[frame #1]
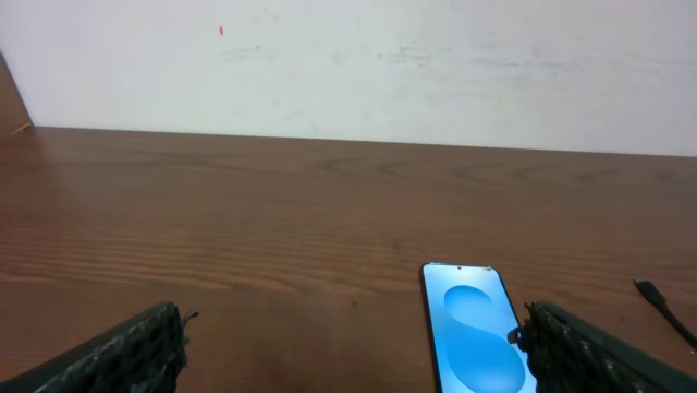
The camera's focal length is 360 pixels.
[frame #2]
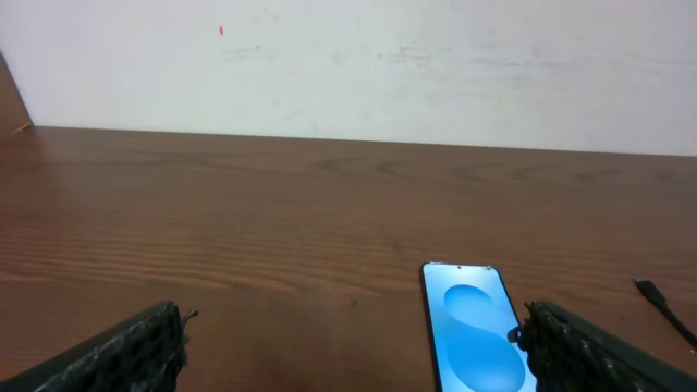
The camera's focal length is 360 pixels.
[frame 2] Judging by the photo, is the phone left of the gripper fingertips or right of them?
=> Right
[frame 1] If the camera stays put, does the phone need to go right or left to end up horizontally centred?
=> Left
